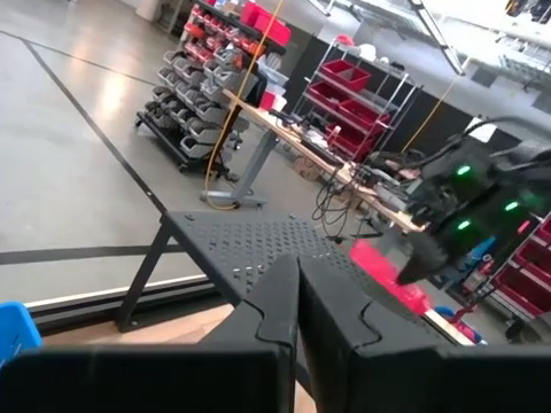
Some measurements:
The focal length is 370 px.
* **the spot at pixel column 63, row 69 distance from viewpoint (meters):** 3.703
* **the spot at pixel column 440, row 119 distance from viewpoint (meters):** 4.360
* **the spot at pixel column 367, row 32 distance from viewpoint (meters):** 4.766
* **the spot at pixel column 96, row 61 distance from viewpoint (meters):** 4.430
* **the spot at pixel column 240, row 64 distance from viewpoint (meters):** 2.732
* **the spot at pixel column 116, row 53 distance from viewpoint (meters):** 4.849
